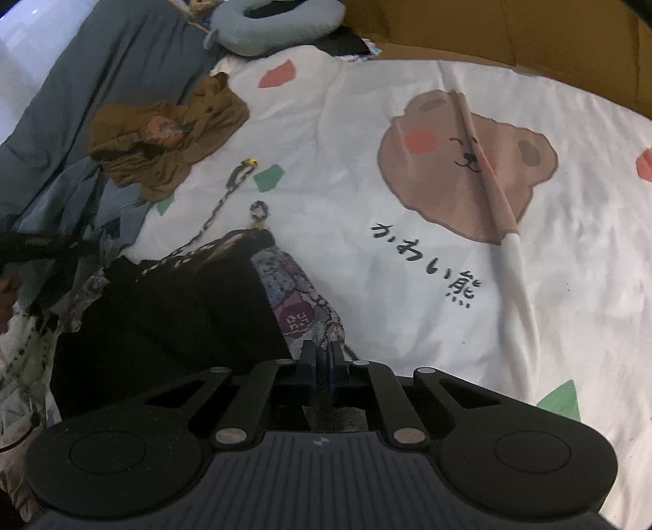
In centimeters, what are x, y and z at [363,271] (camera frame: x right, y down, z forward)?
(3.2, -0.4, 23.3)

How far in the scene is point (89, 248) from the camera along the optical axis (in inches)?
16.83

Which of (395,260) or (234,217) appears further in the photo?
(234,217)

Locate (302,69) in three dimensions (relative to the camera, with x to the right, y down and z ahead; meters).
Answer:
(-0.035, -0.357, 0.430)

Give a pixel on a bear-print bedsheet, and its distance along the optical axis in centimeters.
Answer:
(407, 285), 21.2 centimeters

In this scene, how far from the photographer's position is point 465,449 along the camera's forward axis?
0.05 metres

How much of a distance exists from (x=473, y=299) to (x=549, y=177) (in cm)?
14.1

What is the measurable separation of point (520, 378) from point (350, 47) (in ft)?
2.02

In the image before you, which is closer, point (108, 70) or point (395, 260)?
point (395, 260)

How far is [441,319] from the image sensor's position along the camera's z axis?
0.19 m

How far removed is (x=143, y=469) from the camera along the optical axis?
4.0 centimetres

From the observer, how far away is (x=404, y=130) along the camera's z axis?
0.30m

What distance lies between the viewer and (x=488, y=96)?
27.2 cm

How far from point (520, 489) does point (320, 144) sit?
36.8cm

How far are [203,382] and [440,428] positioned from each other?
65 mm

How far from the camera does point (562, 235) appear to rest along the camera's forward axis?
17.2 centimetres

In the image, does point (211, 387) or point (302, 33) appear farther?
point (302, 33)

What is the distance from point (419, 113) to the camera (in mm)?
300

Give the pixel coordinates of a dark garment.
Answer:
(171, 321)
